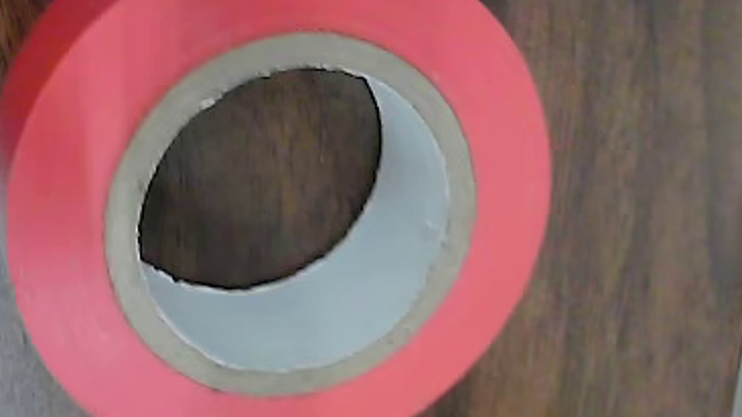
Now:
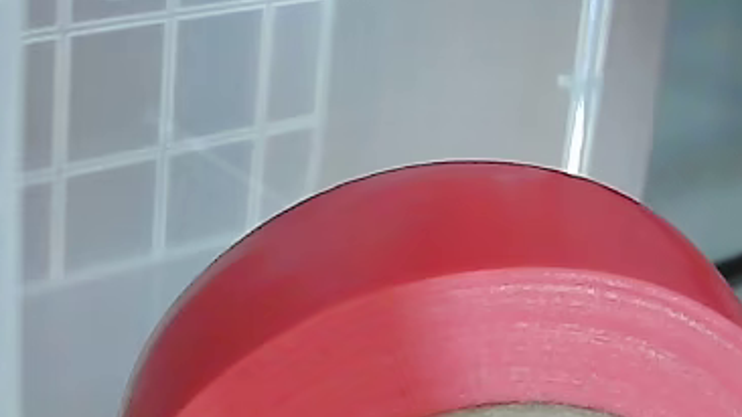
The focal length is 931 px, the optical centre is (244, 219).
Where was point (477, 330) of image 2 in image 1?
moved
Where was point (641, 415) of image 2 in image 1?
moved
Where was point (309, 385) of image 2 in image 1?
moved
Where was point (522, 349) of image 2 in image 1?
moved
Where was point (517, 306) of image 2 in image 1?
moved
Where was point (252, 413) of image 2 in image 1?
moved
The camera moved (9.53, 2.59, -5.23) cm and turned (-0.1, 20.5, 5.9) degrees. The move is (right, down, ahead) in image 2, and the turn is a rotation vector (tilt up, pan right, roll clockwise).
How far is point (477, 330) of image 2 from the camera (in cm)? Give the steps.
Match in image 1: it moved, so can't triangulate
Depth: about 7.9 cm
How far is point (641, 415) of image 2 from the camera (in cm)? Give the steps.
Match in image 1: it moved, so can't triangulate
Depth: about 8.1 cm
